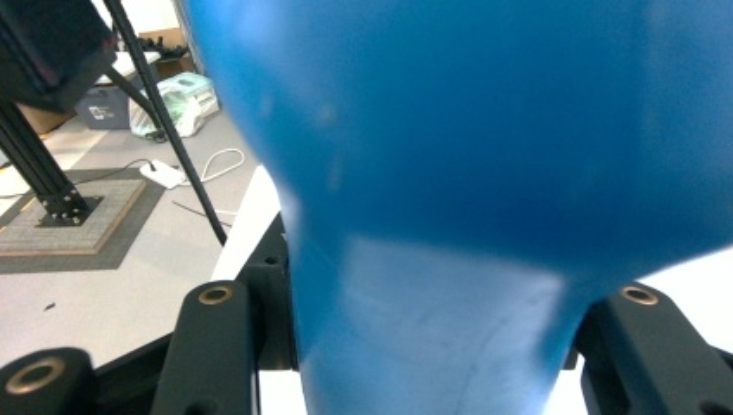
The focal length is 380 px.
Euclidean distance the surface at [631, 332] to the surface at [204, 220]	1.55 metres
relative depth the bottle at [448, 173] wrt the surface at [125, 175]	-1.67 metres
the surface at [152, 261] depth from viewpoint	1.30 metres
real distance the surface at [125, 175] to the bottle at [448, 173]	2.01 metres
